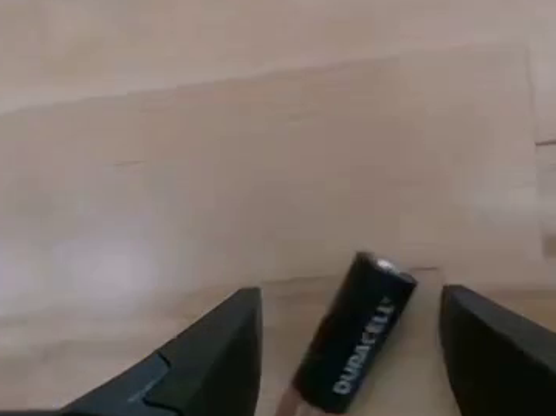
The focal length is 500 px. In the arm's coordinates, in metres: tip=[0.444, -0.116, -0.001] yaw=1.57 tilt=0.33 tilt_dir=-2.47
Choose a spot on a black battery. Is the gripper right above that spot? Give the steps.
Black battery: pixel (358, 340)
Spot straight below the gripper: (358, 307)
Gap right in the image ≈ 0.000 m
Gap up in the image ≈ -0.007 m
Image right, in the arm's axes = (cos(yaw), sin(yaw)) = (cos(1.57), sin(1.57)) = (0.001, 1.000)
Image up, in the arm's axes = (-sin(yaw), cos(yaw)) = (-1.000, 0.001)
Move = gap right × image right + gap up × image up = 0.000 × (0.001, 1.000) + (-0.007) × (-1.000, 0.001) = (0.007, 0.000) m
New position = tip + move = (0.444, -0.116) + (0.007, 0.000) = (0.451, -0.116) m
Length of the move = √(0.007² + 0.000²) = 0.007 m
Lined up (within 0.02 m)? 0.007 < 0.02, so yes
